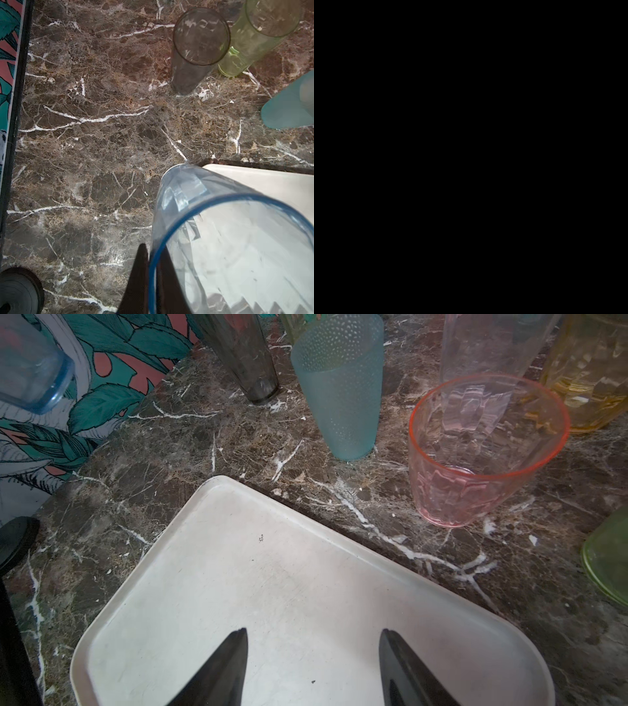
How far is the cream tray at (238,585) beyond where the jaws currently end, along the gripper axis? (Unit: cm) 12.2
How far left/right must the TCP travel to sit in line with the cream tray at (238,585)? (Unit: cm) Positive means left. +7.7
